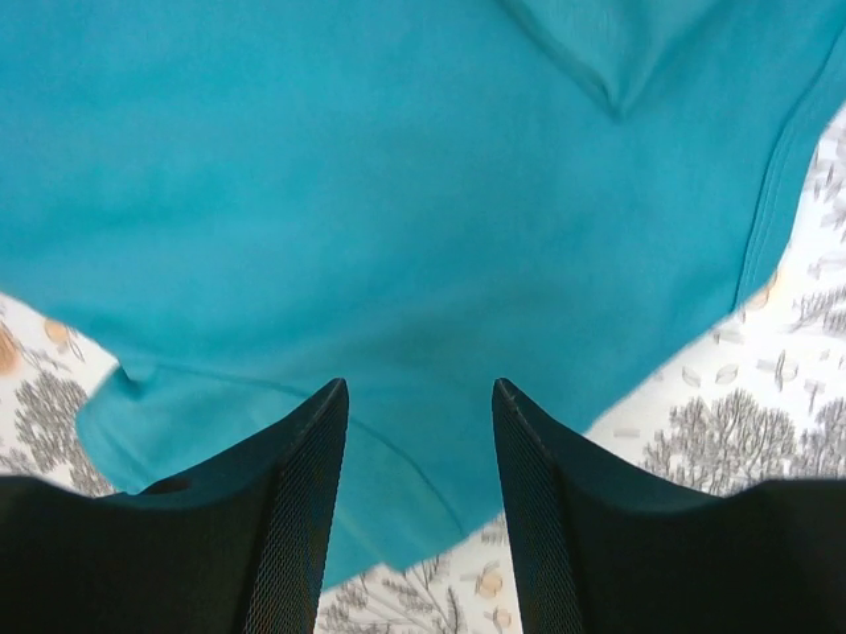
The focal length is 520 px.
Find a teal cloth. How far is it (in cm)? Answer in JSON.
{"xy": [421, 201], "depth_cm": 19.0}
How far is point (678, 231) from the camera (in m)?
0.171
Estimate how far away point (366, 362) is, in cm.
21.3
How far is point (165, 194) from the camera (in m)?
0.213
